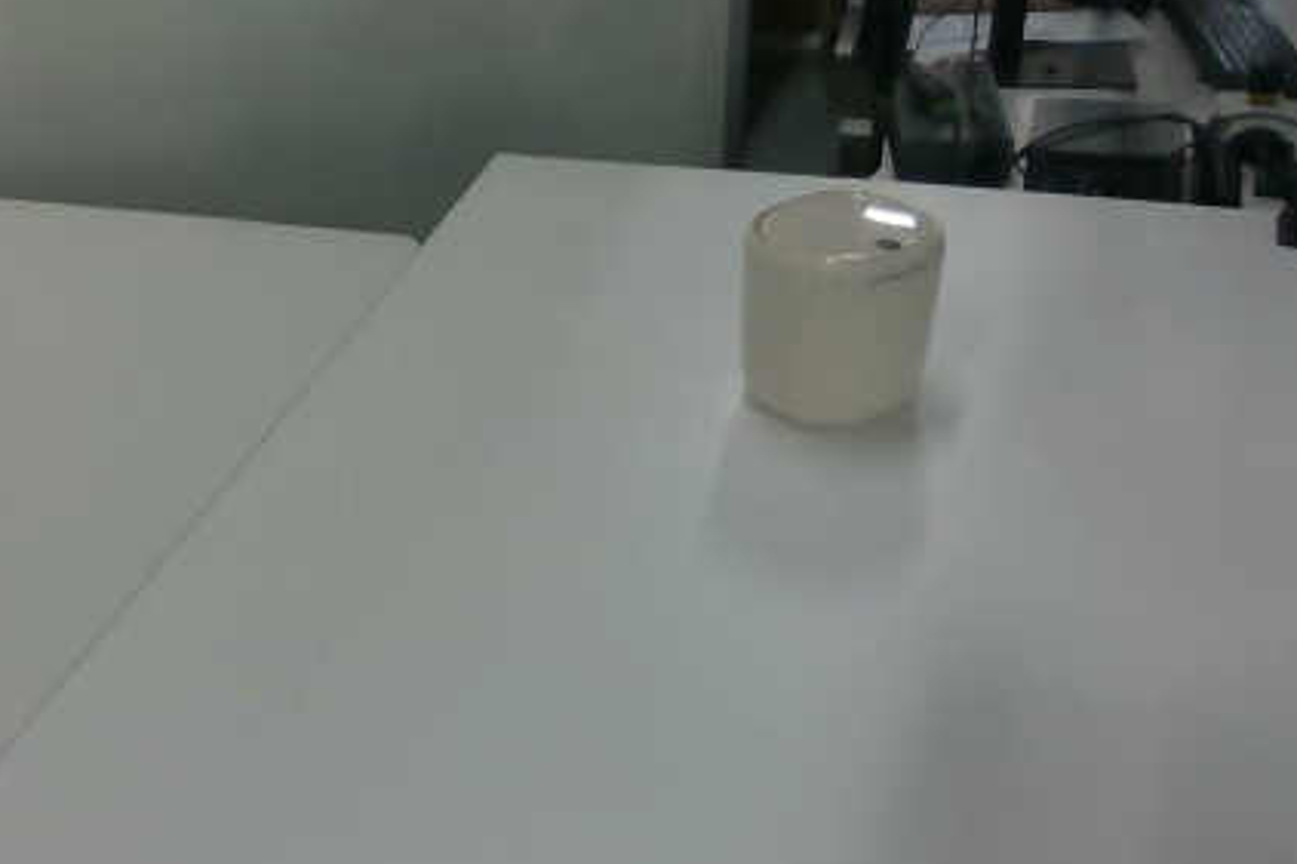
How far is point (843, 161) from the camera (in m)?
1.050
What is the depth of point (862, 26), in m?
0.961
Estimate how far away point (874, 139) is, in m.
1.036
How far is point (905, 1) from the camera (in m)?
0.974
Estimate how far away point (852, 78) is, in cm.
98.0
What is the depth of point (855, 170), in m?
1.045
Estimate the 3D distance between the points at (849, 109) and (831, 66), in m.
0.044
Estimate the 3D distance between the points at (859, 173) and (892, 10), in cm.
9.8
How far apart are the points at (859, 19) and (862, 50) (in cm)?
1.9
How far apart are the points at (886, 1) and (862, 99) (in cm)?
5.3
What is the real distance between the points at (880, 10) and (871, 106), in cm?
5.1
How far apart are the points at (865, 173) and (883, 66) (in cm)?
6.6
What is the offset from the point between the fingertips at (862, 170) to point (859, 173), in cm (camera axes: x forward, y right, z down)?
-0.6, -0.3, 0.3
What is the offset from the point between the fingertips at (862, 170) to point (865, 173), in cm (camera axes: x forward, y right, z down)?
-0.7, 0.0, 0.4
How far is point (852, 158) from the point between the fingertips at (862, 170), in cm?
1.8
